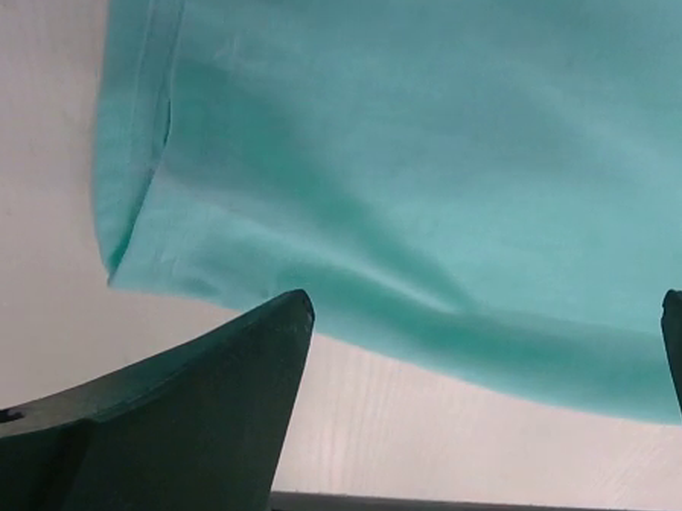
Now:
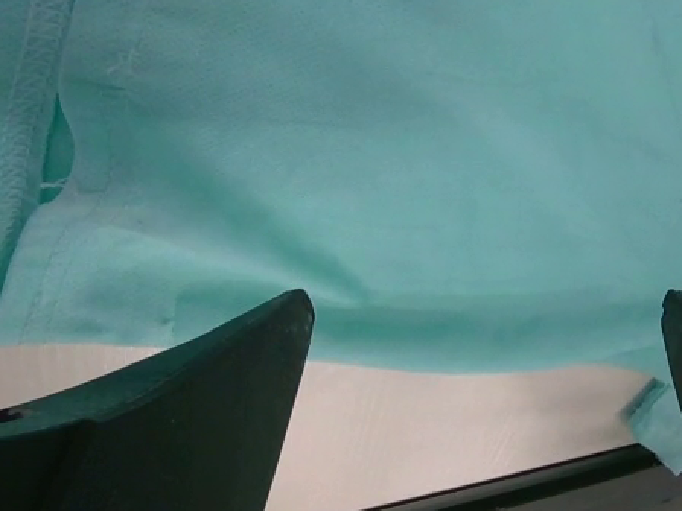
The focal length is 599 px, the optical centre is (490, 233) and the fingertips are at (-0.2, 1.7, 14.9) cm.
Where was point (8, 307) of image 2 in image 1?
[134, 258]
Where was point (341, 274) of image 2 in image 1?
[443, 280]
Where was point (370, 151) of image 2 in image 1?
[484, 160]
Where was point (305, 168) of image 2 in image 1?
[410, 170]
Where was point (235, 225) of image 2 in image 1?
[334, 218]
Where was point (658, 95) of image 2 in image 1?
out of view
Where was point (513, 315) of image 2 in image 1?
[635, 354]
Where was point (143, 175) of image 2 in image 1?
[245, 159]
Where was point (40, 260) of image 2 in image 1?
[161, 222]
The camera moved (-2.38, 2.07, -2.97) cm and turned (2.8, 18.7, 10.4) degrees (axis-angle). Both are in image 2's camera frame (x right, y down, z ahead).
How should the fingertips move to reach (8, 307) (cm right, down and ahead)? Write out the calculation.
In image 1: (134, 258)
Lens distortion: small
Corrected for the turn = (134, 258) rotated by (-2.8, -18.7, -10.4) degrees = (-194, 407)
Disparity in x = -194 - 8 = -202 px
Pixels from centre = -194 - 490 = -684 px
Depth = (focal length * move right - pixels from centre * move ahead) / disparity = (599 * (-2.38) - (-684) * (-2.97)) / (-202) = (-1425.62 - 2031.48) / (-202) = -3457.1 / (-202) = 17.1 cm
Right of the camera: about -14.0 cm
Down from the camera: about 2.1 cm
From the fingertips = (right, down, depth) - fingertips = (-14.0, 2.1, 17.1) - (-0.2, 1.7, 14.9) = (-13.8, 0.4, 2.2) cm
Between the fingers? no
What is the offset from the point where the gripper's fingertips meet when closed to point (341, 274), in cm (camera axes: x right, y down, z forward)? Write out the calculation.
In image 1: (443, 280)
Lens distortion: small
Corrected for the turn = (443, 280) rotated by (-2.8, -18.7, -10.4) degrees = (247, 342)
Disparity in x = 247 - 341 = -94 px
Pixels from centre = 247 - 490 = -243 px
Depth = (focal length * move right - pixels from centre * move ahead) / disparity = (599 * (-2.38) - (-243) * (-2.97)) / (-94) = (-1425.62 - 721.71) / (-94) = -2147.33 / (-94) = 22.8 cm
Right of the camera = (x - centre x) * depth / focal length = (341 - 490) * 22.8 / 599 = -5.7 cm
Down from the camera = (y - centre y) * depth / focal length = (274 - 233) * 22.8 / 599 = 1.6 cm
From the fingertips = (right, down, depth) - fingertips = (-5.7, 1.6, 22.8) - (-0.2, 1.7, 14.9) = (-5.5, -0.1, 7.9) cm
Between the fingers? no
